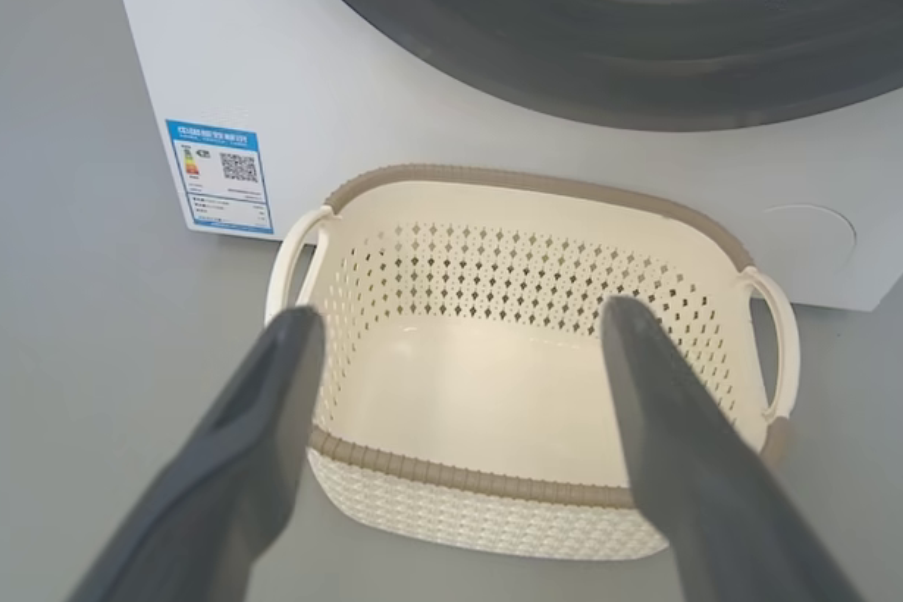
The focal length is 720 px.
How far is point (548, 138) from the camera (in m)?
0.457
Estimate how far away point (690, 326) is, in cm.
47.1
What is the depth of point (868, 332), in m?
0.563
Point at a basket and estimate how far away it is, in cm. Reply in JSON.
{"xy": [473, 259], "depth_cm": 50.0}
